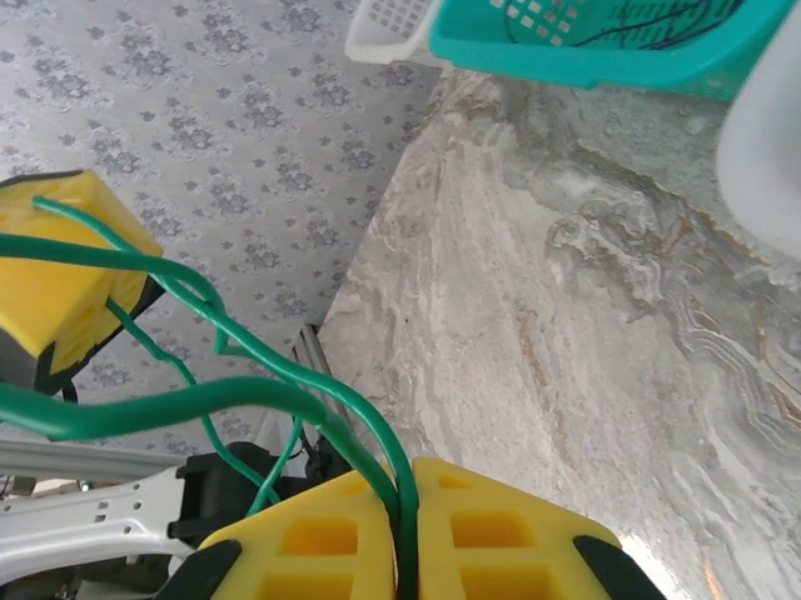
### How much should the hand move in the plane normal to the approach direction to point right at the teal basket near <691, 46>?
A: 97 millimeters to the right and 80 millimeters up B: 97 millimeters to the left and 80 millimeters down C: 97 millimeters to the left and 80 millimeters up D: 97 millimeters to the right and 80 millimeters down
A

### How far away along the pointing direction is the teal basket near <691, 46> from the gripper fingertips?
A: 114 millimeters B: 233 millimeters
A

